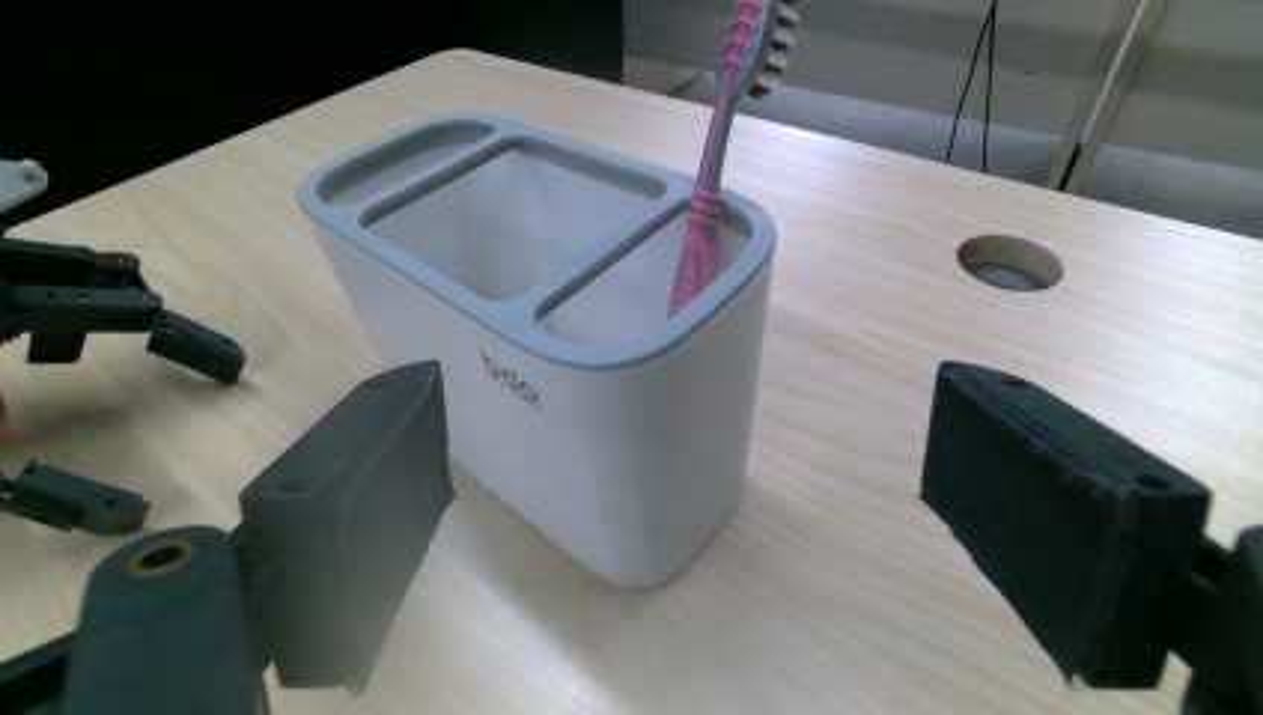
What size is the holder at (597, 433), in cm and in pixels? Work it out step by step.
Real span ≈ 14.0 cm
Opposite edges: (342, 279), (752, 412)
Apparent span = √((752 - 342)² + (412 - 279)²) = 431 px
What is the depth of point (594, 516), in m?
0.189
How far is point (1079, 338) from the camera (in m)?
0.293
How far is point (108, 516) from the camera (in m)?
0.232
